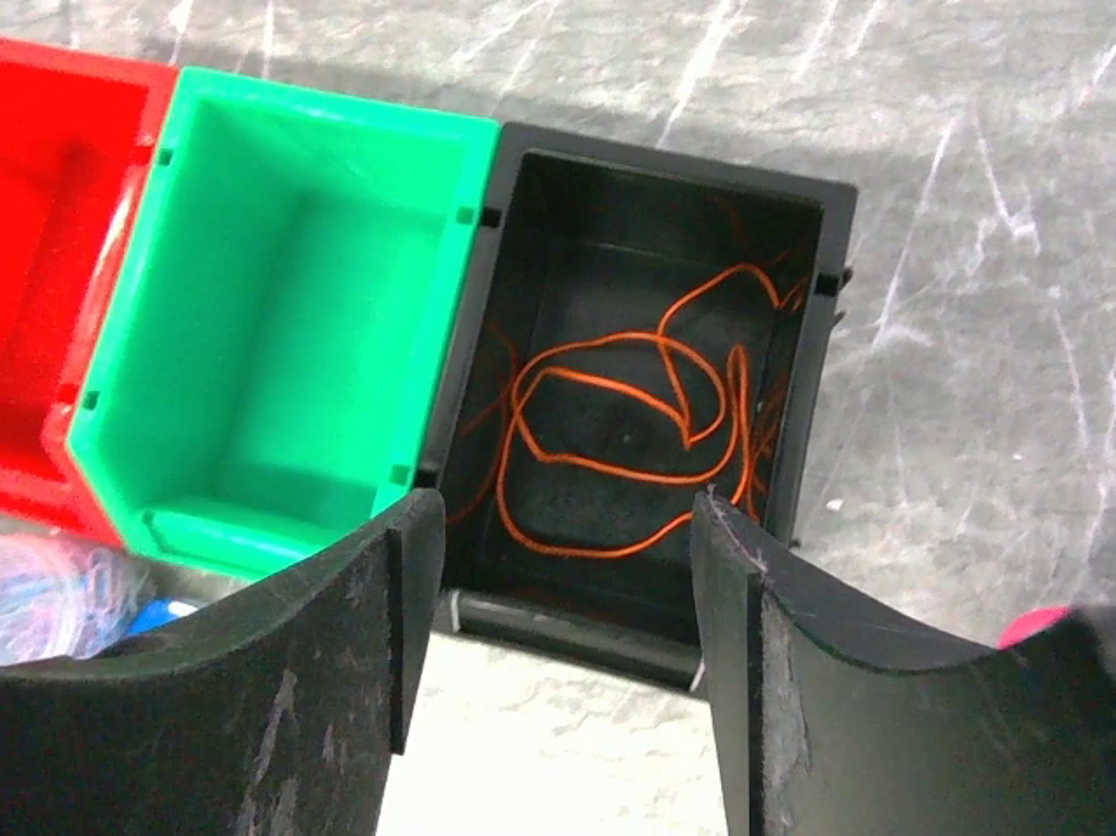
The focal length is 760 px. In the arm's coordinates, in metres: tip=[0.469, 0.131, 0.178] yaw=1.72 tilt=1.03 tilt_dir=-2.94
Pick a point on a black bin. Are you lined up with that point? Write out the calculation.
Black bin: pixel (620, 222)
Spot straight below the gripper: (617, 523)
Offset right in the picture ~ 0.003 m
Offset up in the picture ~ 0.118 m
Picture right, in the arm's axes = (cos(yaw), sin(yaw)) = (cos(1.72), sin(1.72)) = (-0.149, 0.989)
Picture up, in the arm's axes = (-sin(yaw), cos(yaw)) = (-0.989, -0.149)
Move = offset right * picture right + offset up * picture up = 0.003 * (-0.149, 0.989) + 0.118 * (-0.989, -0.149) = (-0.117, -0.015) m
New position = tip + move = (0.469, 0.131) + (-0.117, -0.015) = (0.352, 0.116) m
Length of the move = sqrt((-0.117)**2 + (-0.015)**2) = 0.118 m
Lined up (within 0.02 m)? 0.118 >= 0.02, so no
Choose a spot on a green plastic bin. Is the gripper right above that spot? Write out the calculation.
Green plastic bin: pixel (250, 423)
Spot straight below the gripper: (617, 523)
Offset right in the picture ~ -0.161 m
Offset up in the picture ~ 0.042 m
Picture right, in the arm's axes = (cos(yaw), sin(yaw)) = (cos(1.72), sin(1.72)) = (-0.149, 0.989)
Picture up, in the arm's axes = (-sin(yaw), cos(yaw)) = (-0.989, -0.149)
Move = offset right * picture right + offset up * picture up = -0.161 * (-0.149, 0.989) + 0.042 * (-0.989, -0.149) = (-0.018, -0.165) m
New position = tip + move = (0.469, 0.131) + (-0.018, -0.165) = (0.451, -0.034) m
Length of the move = sqrt((-0.018)**2 + (-0.165)**2) = 0.166 m
Lined up (within 0.02 m)? 0.166 >= 0.02, so no
